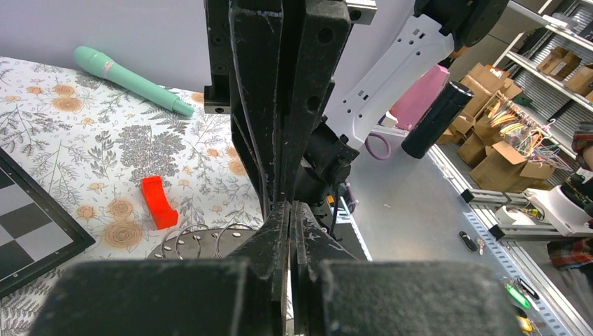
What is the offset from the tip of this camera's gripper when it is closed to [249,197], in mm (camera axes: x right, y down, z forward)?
(-79, 25, 353)

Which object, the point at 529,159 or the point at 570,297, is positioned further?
the point at 529,159

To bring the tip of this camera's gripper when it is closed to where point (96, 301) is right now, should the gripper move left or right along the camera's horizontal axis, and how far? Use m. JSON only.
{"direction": "left", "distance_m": 0.018}

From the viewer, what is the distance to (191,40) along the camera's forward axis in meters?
0.61

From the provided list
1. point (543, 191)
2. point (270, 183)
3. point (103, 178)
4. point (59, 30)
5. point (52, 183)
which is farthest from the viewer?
point (543, 191)

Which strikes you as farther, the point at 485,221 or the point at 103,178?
the point at 485,221

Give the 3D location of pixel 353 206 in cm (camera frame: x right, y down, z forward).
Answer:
(10.6, 6.7, 57.7)

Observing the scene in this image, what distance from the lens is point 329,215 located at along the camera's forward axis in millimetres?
523

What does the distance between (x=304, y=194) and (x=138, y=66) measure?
17.51 inches

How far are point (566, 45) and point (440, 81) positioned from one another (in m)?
3.44

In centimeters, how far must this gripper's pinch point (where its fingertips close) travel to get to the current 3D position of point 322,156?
30.1

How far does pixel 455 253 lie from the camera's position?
59.4 cm

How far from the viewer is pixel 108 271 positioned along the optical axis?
0.106 ft

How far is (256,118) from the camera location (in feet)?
0.48

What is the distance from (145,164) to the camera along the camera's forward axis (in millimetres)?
468

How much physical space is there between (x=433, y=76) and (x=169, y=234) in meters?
0.81

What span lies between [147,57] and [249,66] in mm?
594

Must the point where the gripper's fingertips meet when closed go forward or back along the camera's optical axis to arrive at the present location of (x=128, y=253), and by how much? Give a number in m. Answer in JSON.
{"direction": "forward", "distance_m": 0.216}

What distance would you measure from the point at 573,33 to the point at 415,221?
12.212 ft

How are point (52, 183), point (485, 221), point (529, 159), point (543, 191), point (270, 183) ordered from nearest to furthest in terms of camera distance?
1. point (270, 183)
2. point (52, 183)
3. point (485, 221)
4. point (543, 191)
5. point (529, 159)

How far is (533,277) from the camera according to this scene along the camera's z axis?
636 millimetres

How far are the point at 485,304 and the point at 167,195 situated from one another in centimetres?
46.6

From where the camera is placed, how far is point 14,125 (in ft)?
1.41

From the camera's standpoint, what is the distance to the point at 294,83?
0.14 m

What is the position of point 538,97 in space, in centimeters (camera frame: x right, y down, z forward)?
(265.5, -81.0, 327.6)

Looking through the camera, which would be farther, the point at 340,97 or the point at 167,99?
the point at 340,97

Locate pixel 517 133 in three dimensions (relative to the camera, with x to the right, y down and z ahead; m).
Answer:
(2.000, -0.345, 2.714)
